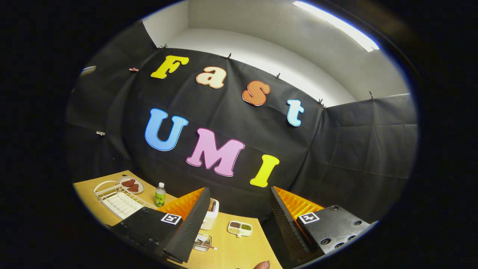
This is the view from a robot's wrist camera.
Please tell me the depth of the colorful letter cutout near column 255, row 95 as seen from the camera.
935 mm
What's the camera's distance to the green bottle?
491 mm
